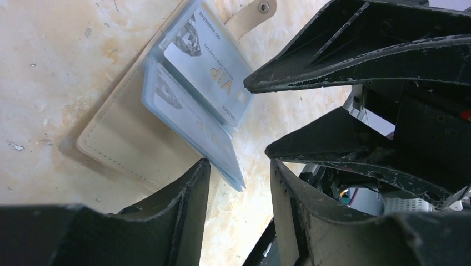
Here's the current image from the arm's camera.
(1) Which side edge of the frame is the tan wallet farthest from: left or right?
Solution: right
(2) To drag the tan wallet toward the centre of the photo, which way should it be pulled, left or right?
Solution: right
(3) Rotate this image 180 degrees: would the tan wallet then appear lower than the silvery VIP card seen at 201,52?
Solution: no
